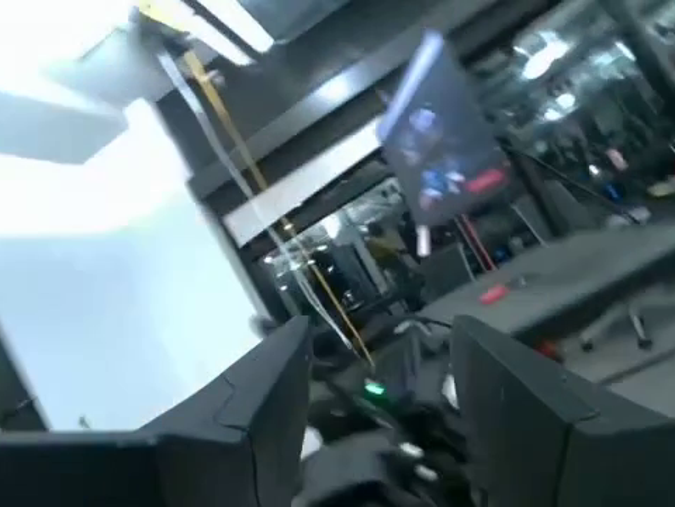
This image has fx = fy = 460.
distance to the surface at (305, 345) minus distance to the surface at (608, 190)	-10 feet
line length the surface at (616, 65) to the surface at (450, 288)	6 feet
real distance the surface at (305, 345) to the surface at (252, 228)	11 feet
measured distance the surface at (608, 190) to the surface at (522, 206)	2 feet
